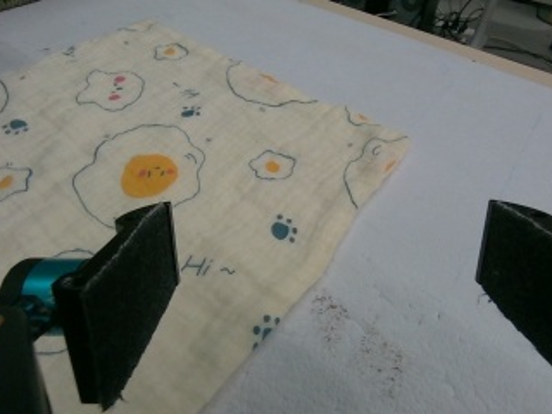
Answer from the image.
Q1. How far does the cloth seen at column 138, row 163 lie from the point of view of this shot (millimeters)? No need to be exact.
A1. 235

Q2. Give the depth of point column 190, row 25 relative to the camera. Measure in millimeters. No need to be exact.
A2. 369

Q3. Does point column 323, row 375 or point column 513, row 90 sit farther from the camera?
A3. point column 513, row 90

Q4. Is it more than 250 mm from the camera to point column 238, row 383? (yes/no)
A4. no

